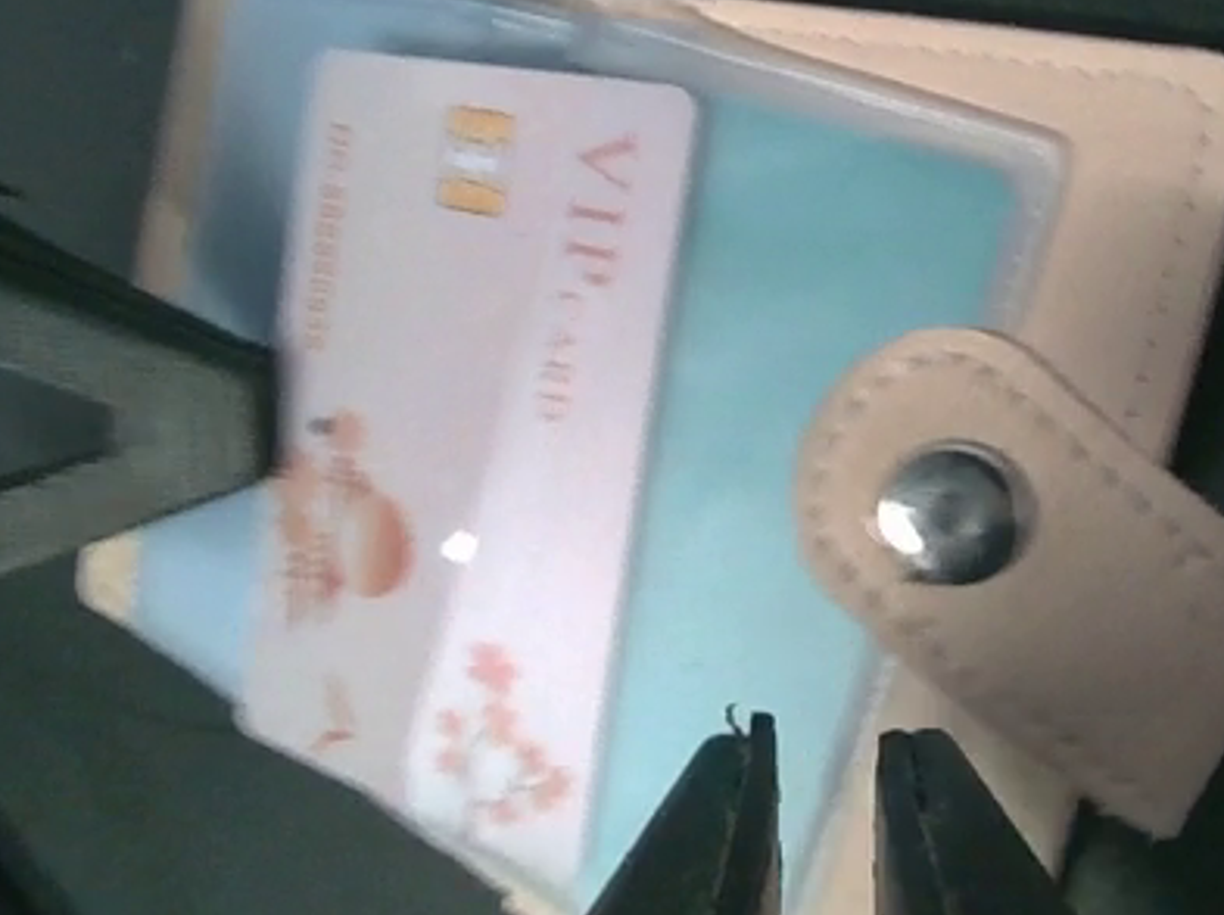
The scene depth at the white credit card is 5.3 inches.
The camera's distance to the card holder at [1041, 188] comes out to 4.2 inches.
Measured along its longest side, the white credit card is about 3.4 inches.
